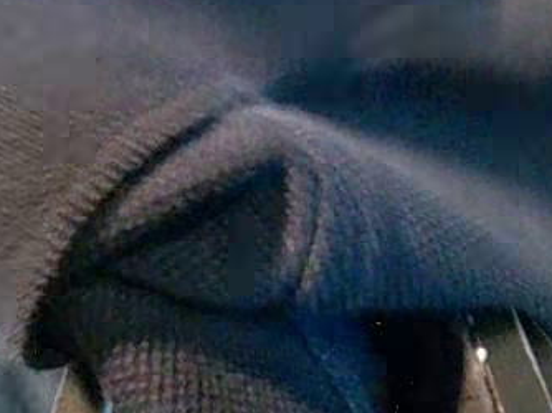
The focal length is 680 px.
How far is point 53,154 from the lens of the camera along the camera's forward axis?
2.32 inches

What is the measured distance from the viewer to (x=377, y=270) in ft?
0.213

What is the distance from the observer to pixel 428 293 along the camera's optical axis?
7.0 cm

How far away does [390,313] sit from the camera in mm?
72

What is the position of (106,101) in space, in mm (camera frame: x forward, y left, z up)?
(61, 16, 10)

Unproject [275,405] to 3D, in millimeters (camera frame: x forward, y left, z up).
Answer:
(62, 0, -18)

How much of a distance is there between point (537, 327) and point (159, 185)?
0.148 ft

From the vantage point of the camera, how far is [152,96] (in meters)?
0.062

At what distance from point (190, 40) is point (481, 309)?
0.142ft

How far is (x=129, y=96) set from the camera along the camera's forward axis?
0.062m

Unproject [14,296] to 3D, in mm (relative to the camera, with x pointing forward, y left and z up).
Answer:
(59, 23, -8)

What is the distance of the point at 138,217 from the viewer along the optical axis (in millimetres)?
58

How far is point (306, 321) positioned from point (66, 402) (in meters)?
0.024

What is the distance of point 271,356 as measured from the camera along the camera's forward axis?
6.3cm

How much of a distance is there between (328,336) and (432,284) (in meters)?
0.012

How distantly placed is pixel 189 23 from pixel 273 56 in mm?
14

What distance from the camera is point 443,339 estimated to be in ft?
0.236
